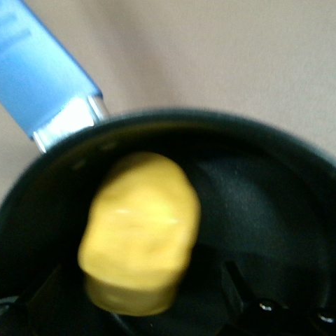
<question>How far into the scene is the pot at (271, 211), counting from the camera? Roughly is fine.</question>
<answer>155 millimetres</answer>
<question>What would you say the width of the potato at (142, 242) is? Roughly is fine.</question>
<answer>48 millimetres</answer>
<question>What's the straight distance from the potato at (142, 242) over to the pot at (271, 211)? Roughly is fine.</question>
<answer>82 millimetres</answer>
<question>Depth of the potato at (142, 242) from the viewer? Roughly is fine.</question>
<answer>115 millimetres</answer>
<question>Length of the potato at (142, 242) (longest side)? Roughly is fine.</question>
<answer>76 millimetres</answer>
